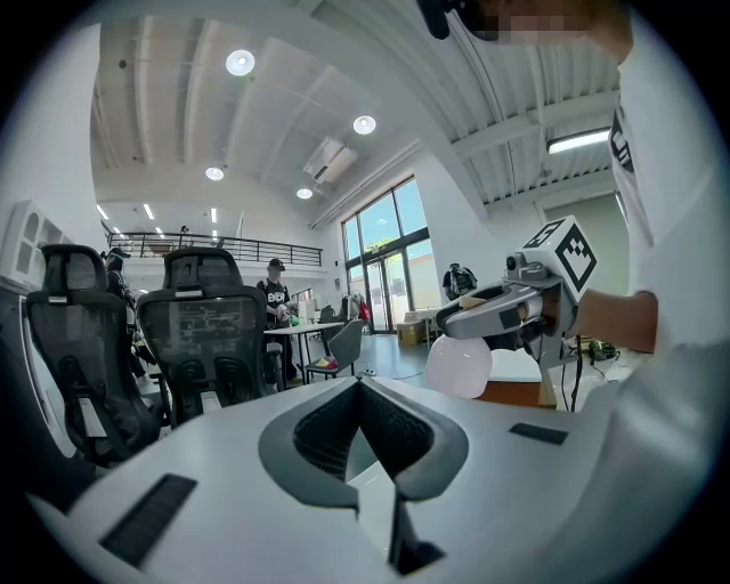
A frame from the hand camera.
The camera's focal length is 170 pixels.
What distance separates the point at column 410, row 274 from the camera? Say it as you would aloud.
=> four hundred forty-six centimetres
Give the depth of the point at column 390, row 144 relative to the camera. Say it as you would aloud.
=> three hundred seventy-five centimetres
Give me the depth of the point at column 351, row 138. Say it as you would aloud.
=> three hundred sixty centimetres
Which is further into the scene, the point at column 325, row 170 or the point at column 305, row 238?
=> the point at column 305, row 238
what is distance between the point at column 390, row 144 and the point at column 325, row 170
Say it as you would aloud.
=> one hundred ninety centimetres
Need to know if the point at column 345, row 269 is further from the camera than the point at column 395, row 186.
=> yes
